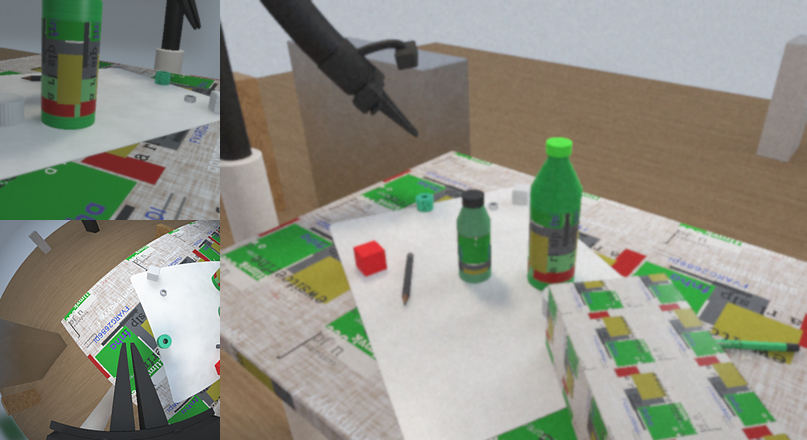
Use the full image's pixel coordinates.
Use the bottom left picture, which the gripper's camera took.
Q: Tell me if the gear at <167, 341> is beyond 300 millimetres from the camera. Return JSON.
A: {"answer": false}
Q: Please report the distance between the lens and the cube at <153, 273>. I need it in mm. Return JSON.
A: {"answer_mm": 207}
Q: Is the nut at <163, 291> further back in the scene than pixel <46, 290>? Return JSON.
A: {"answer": false}
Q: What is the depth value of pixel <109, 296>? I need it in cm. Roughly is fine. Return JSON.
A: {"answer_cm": 26}
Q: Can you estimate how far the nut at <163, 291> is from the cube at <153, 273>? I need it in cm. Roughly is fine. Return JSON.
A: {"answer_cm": 5}
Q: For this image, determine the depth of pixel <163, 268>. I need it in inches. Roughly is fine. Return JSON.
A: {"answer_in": 9}
